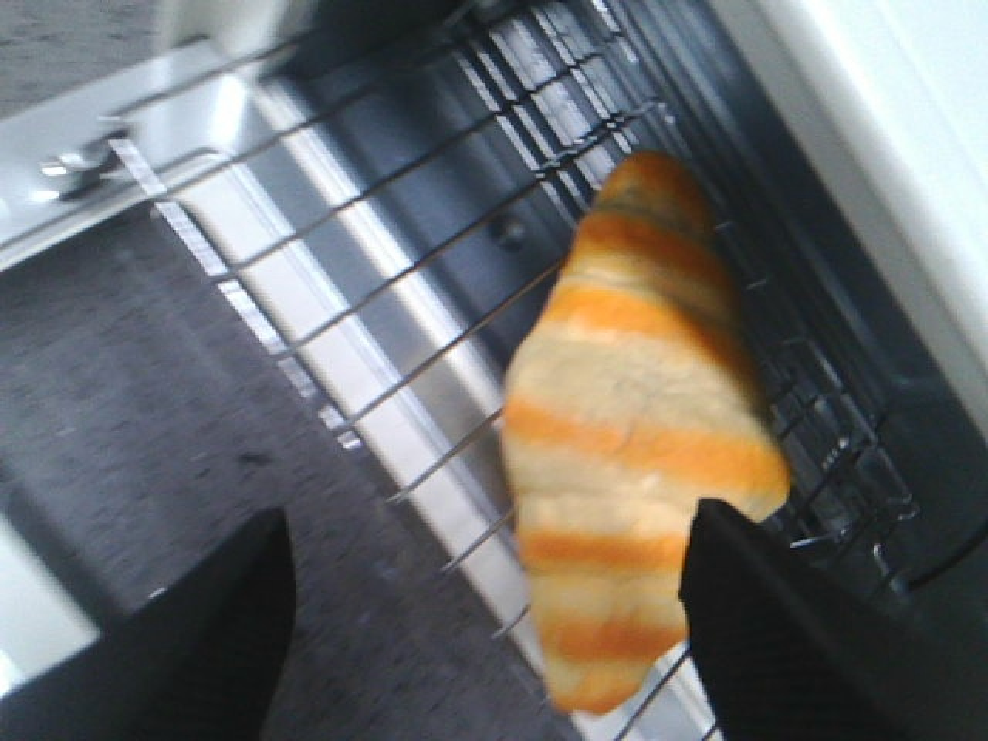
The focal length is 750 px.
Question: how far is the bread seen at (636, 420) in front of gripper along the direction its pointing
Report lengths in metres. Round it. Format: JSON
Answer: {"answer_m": 0.07}

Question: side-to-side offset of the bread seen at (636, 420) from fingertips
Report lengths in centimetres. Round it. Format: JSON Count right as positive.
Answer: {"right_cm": 3}

